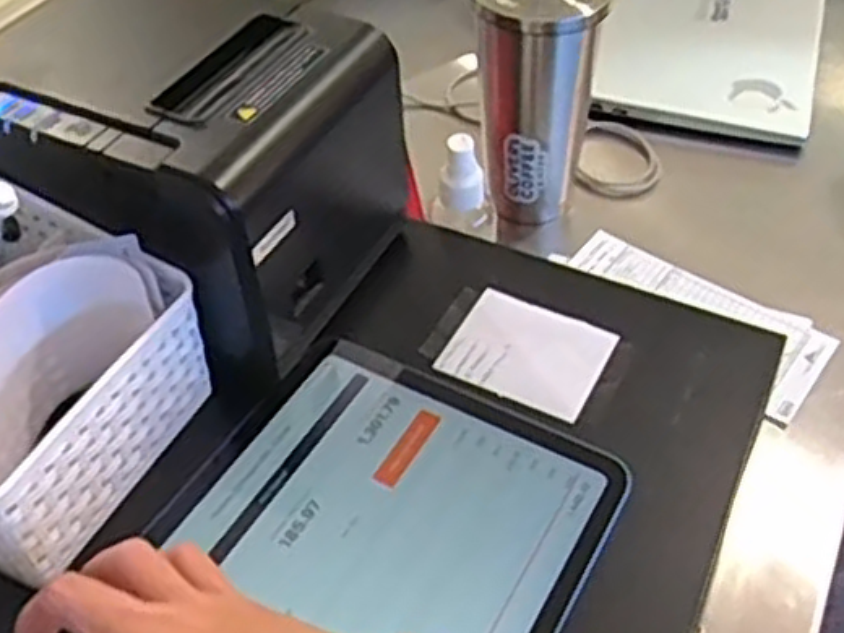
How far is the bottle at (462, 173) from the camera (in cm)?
57.5
